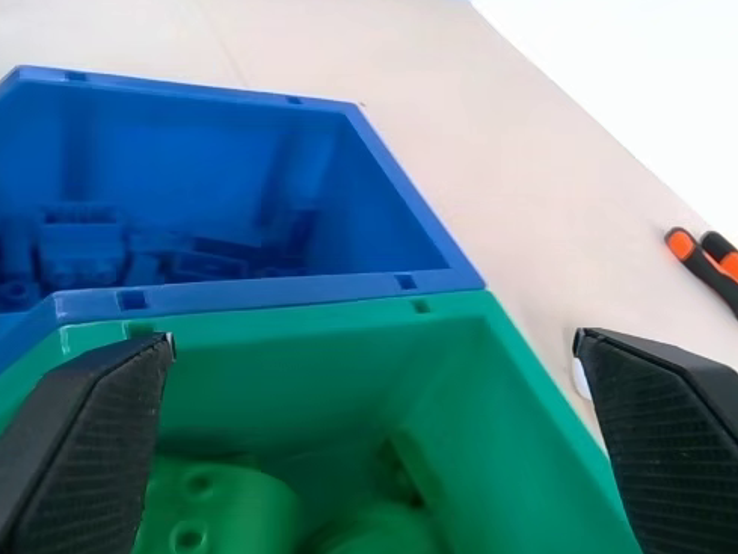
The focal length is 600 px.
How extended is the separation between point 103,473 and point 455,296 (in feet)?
0.476

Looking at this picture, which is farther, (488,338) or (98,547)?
(488,338)

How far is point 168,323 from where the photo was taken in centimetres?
14.8

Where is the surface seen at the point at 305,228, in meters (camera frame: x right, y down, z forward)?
(-0.030, -0.023, 0.287)

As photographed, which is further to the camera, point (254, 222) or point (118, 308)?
point (254, 222)

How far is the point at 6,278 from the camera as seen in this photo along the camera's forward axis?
209 millimetres

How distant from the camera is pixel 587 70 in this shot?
2.152 ft

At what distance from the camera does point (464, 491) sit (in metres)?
0.206

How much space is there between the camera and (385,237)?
245mm

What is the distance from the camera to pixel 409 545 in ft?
0.628

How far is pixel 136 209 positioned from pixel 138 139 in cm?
3.1

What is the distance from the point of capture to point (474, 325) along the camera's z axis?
0.658 feet

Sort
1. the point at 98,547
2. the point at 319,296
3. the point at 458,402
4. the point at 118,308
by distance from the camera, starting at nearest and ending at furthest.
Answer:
the point at 98,547
the point at 118,308
the point at 319,296
the point at 458,402

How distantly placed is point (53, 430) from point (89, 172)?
192 mm

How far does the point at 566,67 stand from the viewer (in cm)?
67.7

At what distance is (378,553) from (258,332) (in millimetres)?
82

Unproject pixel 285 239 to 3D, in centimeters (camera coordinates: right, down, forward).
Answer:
(-4.0, -1.8, 28.6)

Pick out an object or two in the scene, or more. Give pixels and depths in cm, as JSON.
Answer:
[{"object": "large green block", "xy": [199, 547], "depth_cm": 15.6}]
